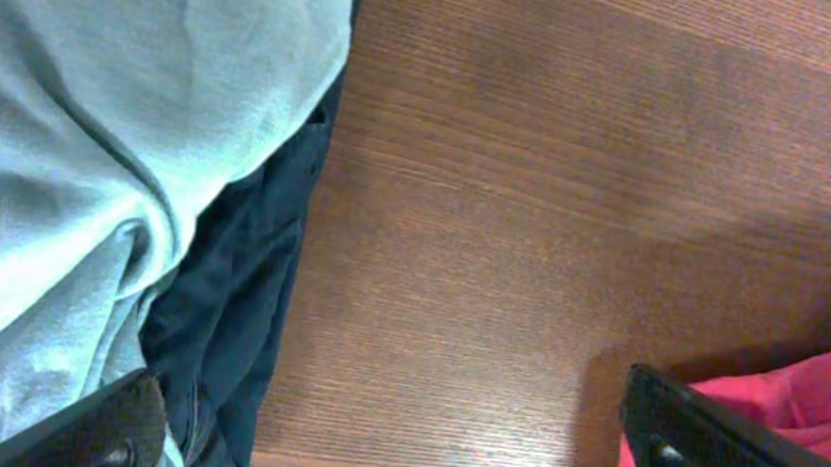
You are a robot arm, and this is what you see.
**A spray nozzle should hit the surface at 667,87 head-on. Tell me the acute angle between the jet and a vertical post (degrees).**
0 deg.

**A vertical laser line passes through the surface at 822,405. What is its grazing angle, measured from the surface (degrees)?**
60 deg.

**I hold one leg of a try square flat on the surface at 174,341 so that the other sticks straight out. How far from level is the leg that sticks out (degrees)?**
66 deg.

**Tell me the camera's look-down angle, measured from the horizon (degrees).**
78 deg.

